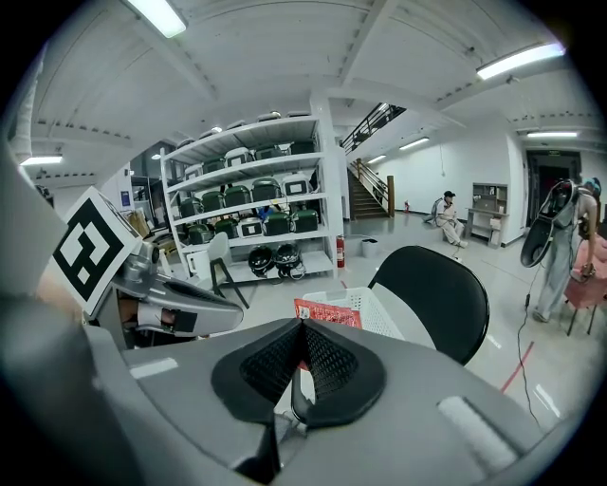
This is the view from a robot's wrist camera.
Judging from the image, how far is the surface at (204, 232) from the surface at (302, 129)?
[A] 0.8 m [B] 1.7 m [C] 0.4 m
B

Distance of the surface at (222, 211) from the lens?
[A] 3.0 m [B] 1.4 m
B

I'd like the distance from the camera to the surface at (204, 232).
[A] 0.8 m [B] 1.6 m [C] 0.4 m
B

